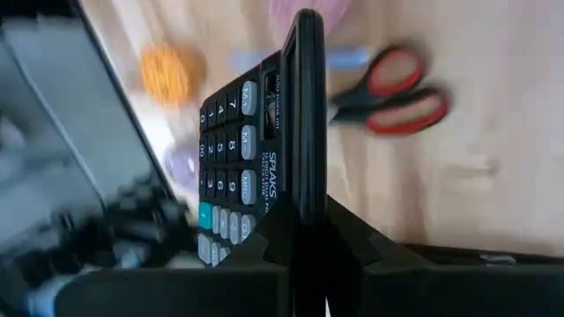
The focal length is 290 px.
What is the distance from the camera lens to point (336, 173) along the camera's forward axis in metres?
0.276

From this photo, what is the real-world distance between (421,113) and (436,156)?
4.0 centimetres

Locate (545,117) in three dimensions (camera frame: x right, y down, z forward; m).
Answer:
(0.182, -0.029, 0.194)

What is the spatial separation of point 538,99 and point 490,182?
67 mm

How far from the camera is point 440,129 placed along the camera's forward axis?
8.75 inches

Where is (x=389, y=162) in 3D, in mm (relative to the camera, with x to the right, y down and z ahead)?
(96, 2, 250)

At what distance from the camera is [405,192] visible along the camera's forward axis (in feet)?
0.842

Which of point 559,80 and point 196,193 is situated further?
point 196,193

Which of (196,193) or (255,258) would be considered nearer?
(255,258)

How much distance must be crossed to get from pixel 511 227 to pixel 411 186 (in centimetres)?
8.4

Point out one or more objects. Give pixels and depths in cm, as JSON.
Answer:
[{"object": "red-handled scissors", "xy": [397, 88], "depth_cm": 22.1}]

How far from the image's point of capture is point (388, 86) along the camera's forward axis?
0.223 metres

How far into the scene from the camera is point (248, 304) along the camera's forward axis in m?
0.035

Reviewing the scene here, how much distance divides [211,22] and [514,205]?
301 millimetres

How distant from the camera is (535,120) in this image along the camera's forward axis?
0.645 ft

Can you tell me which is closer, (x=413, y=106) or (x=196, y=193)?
(x=413, y=106)

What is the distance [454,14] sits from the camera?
18.8cm

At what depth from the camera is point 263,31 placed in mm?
248
